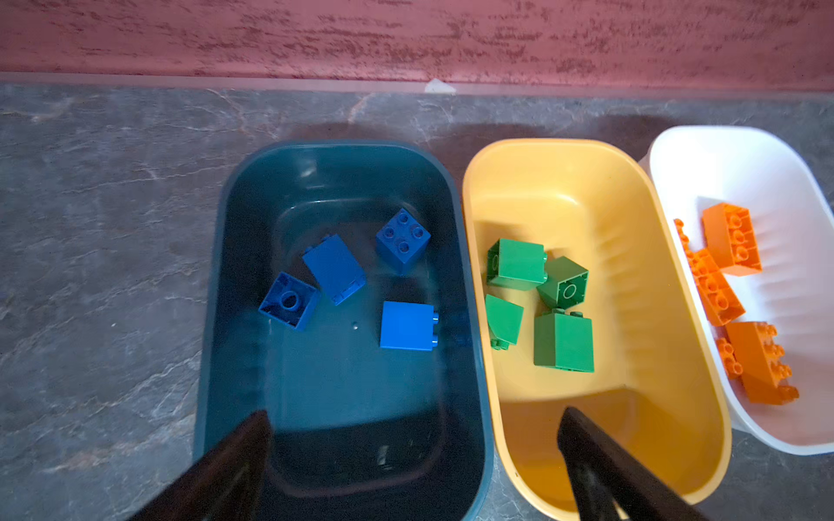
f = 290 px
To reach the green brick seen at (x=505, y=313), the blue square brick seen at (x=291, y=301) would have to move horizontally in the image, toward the right.
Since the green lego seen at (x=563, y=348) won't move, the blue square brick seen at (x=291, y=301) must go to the right in the image to meet it.
